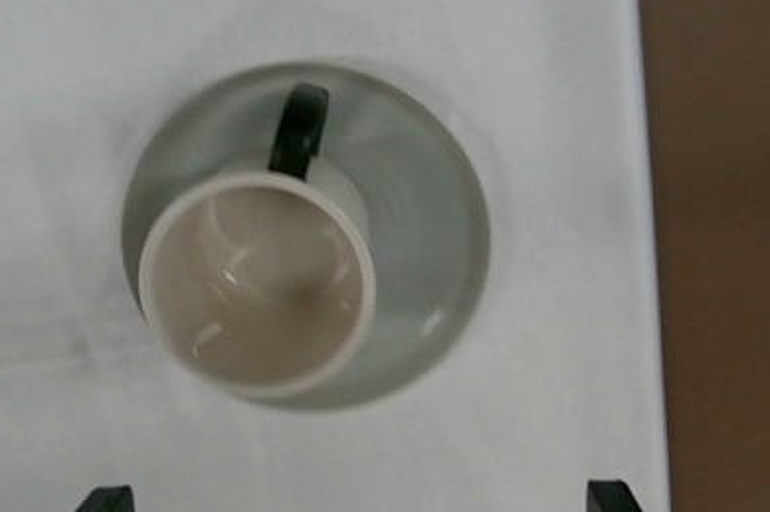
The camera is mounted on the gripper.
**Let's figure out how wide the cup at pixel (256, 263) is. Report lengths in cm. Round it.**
It's about 11 cm across.

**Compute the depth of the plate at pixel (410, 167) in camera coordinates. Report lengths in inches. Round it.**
That's 14 in.

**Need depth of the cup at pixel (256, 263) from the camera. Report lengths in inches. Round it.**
Somewhere near 15 in.

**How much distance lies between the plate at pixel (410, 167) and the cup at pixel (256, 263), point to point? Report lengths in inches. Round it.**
The distance is about 4 in.

